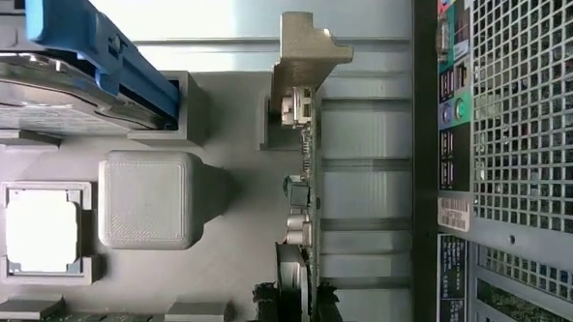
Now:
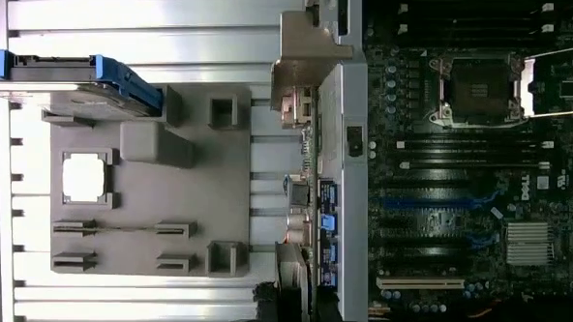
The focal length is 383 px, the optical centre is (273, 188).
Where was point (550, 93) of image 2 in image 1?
out of view
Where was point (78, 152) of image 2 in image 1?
[34, 188]
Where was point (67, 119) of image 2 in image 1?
[8, 134]
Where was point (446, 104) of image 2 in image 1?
out of view
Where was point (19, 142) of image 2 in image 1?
out of view
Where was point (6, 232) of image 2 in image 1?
out of view
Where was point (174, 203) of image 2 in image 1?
[196, 271]
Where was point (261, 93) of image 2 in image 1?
[337, 90]
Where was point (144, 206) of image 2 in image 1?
[146, 276]
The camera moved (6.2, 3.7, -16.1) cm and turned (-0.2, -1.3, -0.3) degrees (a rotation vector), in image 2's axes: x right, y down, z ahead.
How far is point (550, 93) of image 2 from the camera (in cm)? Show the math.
In image 1: out of view, so can't triangulate
Depth ≈ 38.8 cm
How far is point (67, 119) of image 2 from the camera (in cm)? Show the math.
In image 1: (8, 134)
Lens distortion: small
Without the rotation = (8, 134) rotated by (0.2, 1.3, 0.3) degrees = (21, 132)
Parallax in x = 21 - 67 = -46 px
Pixels from centre = 21 - 273 = -252 px
Depth = (focal length × move right - pixels from centre × move ahead) / parallax = (383 × 6.2 - (-252) × (-16.1)) / (-46) = (2374.6 - 4057.2) / (-46) = -1682.6 / (-46) = 36.6 cm
